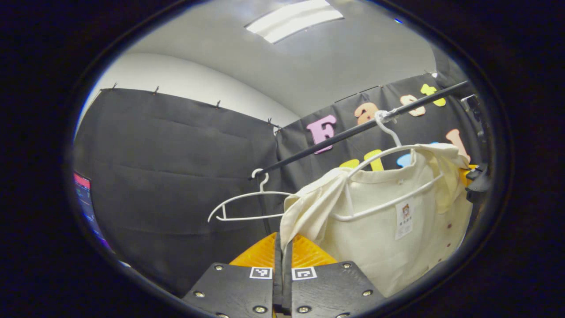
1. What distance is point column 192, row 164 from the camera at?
74.6 cm
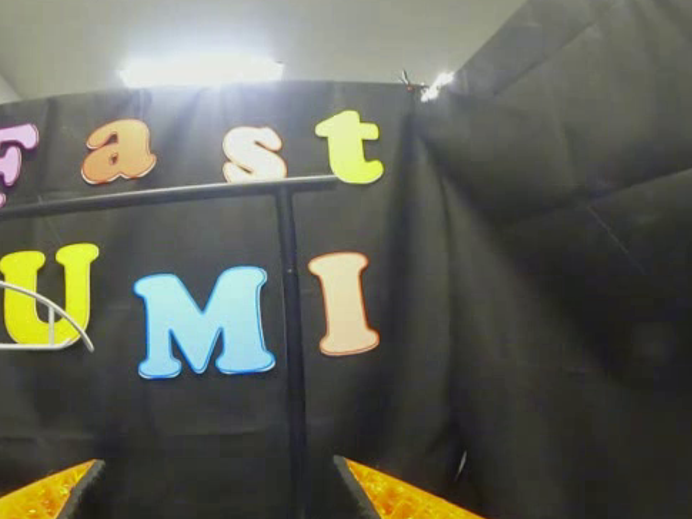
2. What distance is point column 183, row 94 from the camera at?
132.9 cm
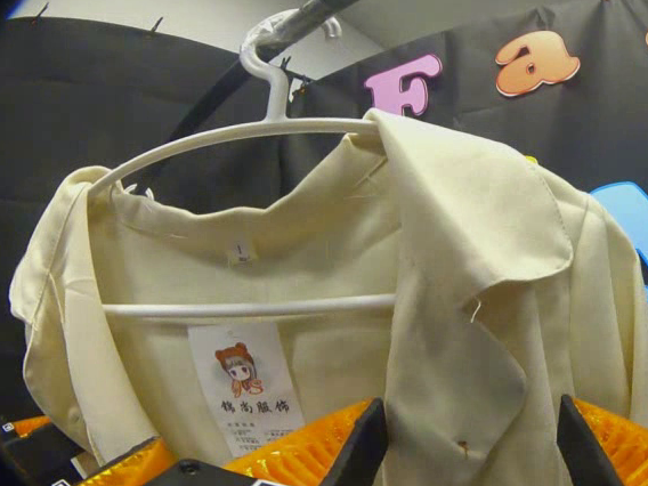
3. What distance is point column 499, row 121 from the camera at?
78.7 cm
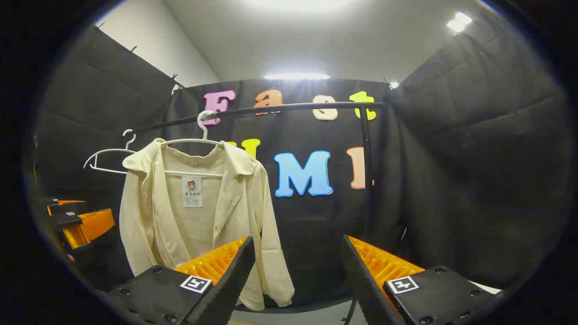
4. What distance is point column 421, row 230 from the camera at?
74.6 cm
